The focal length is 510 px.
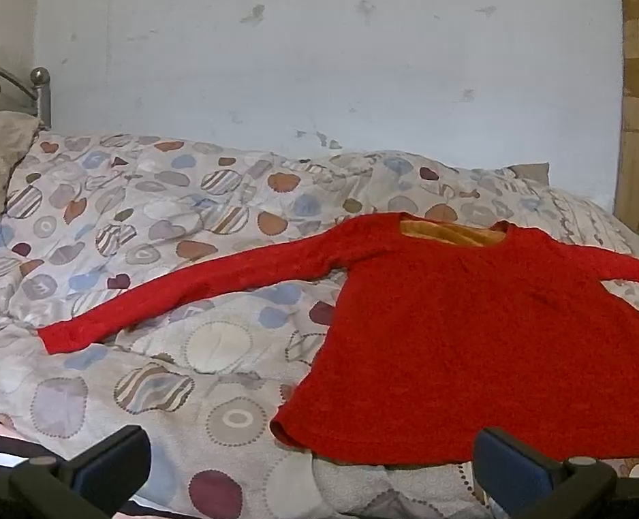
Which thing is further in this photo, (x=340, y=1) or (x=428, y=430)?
(x=340, y=1)

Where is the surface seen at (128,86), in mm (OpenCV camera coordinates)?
(-762, -711, 1869)

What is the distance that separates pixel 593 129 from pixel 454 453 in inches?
70.46

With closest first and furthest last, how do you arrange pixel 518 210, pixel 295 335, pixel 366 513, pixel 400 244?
pixel 366 513 → pixel 295 335 → pixel 400 244 → pixel 518 210

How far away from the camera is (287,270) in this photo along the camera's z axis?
673 mm

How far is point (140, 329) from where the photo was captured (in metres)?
0.563

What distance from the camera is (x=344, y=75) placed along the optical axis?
1777mm

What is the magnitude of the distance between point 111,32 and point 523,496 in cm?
217.4

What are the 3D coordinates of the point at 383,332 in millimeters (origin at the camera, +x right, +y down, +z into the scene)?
(64, 71, 495)

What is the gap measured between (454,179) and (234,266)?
599 mm

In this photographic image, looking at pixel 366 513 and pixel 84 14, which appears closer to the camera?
pixel 366 513

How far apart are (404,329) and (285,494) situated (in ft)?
0.714

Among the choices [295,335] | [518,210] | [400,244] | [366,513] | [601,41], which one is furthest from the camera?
[601,41]

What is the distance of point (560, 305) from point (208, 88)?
1.634 m

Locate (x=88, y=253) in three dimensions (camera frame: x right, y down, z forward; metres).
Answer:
(-0.375, -0.017, 0.770)

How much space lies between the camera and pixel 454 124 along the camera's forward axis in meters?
1.774

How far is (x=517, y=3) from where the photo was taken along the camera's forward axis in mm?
1621

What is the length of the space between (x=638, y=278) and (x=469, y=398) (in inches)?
18.70

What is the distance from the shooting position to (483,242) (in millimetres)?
789

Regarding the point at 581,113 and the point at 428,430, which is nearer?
the point at 428,430

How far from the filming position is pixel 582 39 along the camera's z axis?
1615 mm

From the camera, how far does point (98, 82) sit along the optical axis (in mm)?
1875

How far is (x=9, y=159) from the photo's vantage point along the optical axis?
0.946m
